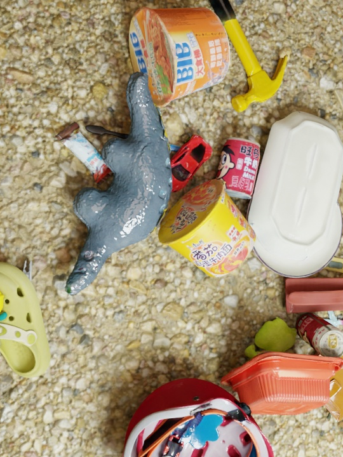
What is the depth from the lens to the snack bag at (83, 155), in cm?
93.1
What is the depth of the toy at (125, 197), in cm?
91.5
